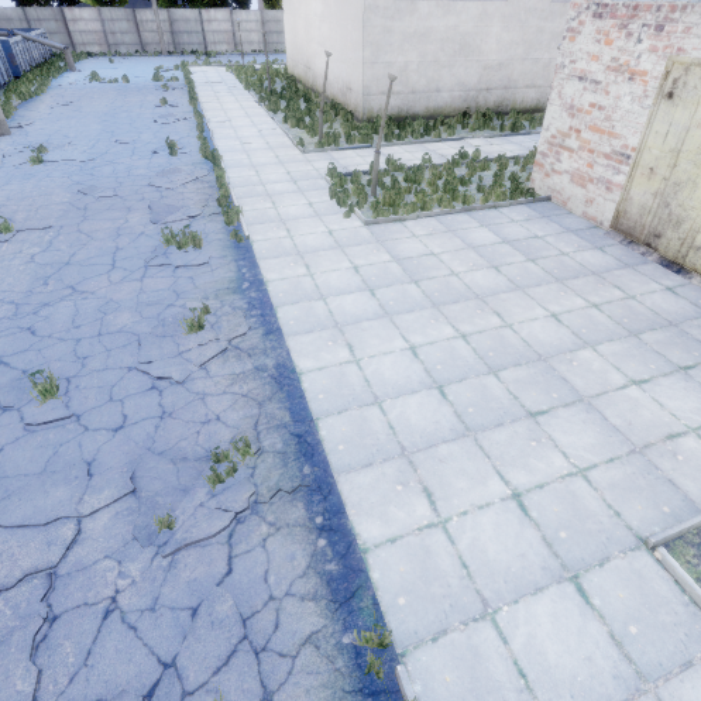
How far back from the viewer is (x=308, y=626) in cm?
460

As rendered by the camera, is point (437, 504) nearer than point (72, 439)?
Yes

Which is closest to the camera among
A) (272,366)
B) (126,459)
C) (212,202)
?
(126,459)

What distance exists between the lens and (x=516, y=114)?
21.7 metres

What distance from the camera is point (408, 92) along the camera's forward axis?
794 inches

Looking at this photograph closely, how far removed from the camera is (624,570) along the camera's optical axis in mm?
4928

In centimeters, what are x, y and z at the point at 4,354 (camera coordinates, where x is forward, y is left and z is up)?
(774, 571, -4)

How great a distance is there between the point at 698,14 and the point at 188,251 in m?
11.8

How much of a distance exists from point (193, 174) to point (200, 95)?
14.9 m

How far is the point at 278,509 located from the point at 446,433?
2.44 meters

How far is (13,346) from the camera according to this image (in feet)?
26.0

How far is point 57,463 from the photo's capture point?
6.08m

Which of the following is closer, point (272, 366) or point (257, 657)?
point (257, 657)

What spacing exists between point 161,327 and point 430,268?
5.64 m

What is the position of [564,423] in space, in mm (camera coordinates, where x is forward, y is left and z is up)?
(6471, -3083, -1033)

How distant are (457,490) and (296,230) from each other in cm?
798

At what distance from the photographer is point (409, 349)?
306 inches

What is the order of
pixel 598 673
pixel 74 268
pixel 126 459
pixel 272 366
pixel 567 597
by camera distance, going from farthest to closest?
pixel 74 268
pixel 272 366
pixel 126 459
pixel 567 597
pixel 598 673

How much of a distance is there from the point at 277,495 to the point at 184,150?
51.0 feet

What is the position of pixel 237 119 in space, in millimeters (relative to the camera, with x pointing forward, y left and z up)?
(21032, 5410, 11157)

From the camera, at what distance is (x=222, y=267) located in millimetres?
9996

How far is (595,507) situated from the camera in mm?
5486

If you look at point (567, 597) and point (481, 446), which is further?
point (481, 446)
